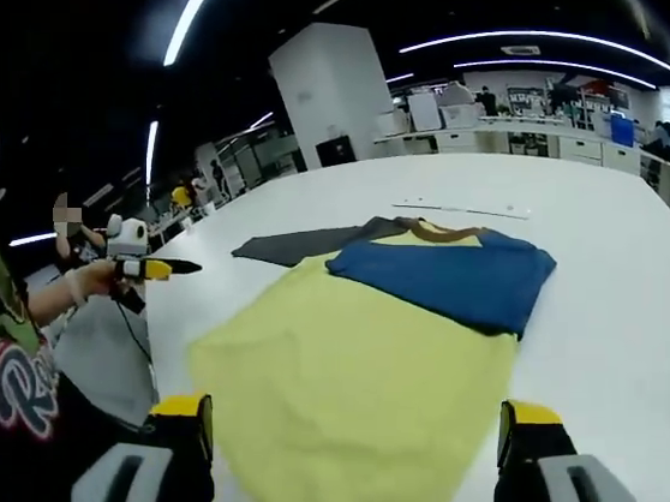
[INFO] point (311, 384)-to-point (432, 186) depth gap: 0.39 metres.
[INFO] point (297, 91) distance from lens: 2.77 metres.
[INFO] point (307, 254)/point (530, 249) farther from lens: Point (307, 254).
[INFO] far object point (262, 476) vs point (416, 263): Point (416, 263).
[INFO] est. distance point (307, 254) to point (297, 91): 3.13 metres.
